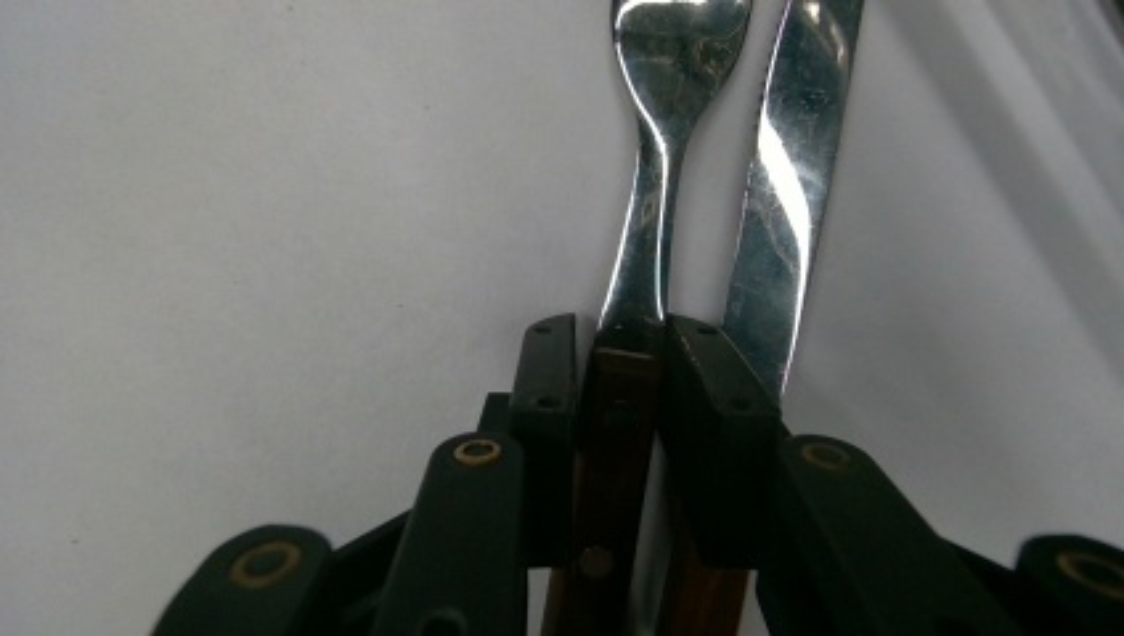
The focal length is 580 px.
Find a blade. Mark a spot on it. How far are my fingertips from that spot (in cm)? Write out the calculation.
Where the fingertips would meet: at (607, 362), depth ≈ 11.2 cm
Blade: at (812, 49), depth ≈ 9.8 cm
Forward = object depth - fingertip depth = 9.8 - 11.2 = -1.4 cm
Right of the fingertips ≈ 3.4 cm
Down from the fingertips ≈ -5.5 cm
Distance = √(forward² + right² + down²) = √((-1.4)² + 3.4² + (-5.5)²) = 6.6 cm
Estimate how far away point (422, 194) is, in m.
0.103
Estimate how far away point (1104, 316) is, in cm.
10.3
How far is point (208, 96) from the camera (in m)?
0.101
